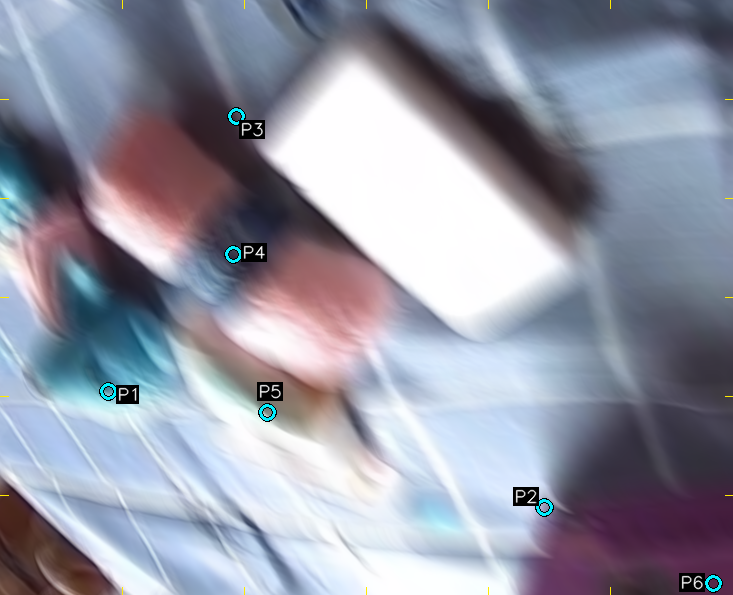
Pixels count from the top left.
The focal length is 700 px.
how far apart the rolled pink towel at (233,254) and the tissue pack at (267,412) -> about 6.9 cm
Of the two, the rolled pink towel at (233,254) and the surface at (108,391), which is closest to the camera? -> the rolled pink towel at (233,254)
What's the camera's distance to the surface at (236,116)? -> about 24.8 cm
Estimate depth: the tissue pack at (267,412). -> about 28.0 cm
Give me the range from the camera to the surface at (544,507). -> about 31.8 cm
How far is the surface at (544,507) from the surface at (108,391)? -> about 21.4 cm
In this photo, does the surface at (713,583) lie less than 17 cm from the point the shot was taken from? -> no
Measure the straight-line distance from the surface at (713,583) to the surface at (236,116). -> about 24.5 cm
